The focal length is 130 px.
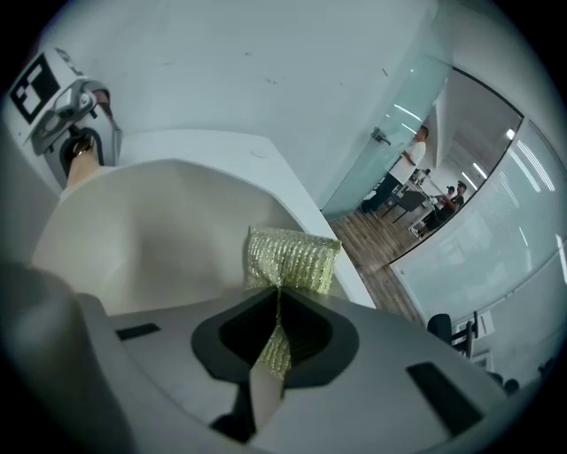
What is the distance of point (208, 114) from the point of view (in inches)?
15.96

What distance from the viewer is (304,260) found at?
11.4 cm

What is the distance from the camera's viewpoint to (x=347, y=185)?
109.5cm

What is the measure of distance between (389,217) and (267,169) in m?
3.09

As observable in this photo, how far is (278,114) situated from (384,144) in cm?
88.2

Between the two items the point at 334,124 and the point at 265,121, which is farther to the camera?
the point at 334,124

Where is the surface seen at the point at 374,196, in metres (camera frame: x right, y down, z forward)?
(1.554, -0.442, 1.958)

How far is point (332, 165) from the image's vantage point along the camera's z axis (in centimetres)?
98.0

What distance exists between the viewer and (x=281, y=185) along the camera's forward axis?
322 millimetres

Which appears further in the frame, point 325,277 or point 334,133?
point 334,133

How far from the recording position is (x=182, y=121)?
37.3cm

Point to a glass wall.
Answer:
(498, 222)

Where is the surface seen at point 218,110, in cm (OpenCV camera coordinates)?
(-25.2, -44.9, 41.0)

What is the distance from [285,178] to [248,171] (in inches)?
3.90

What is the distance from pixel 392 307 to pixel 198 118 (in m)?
2.14

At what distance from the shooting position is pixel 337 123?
2.249 feet

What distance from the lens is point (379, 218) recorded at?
2194 millimetres

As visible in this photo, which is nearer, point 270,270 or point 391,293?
point 270,270
